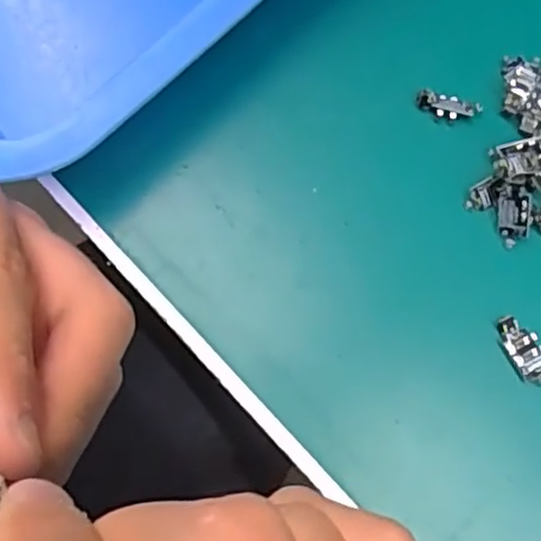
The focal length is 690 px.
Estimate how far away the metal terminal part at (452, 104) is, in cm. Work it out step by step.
Edge pixels: (415, 96), (479, 113)
Real size ≈ 2.8 cm
Size in the image = √((479 − 415)² + (113 − 96)²) = 66 px
Depth = focal length × real size / size in the image = 690 × 2.8 / 66 = 29.3 cm
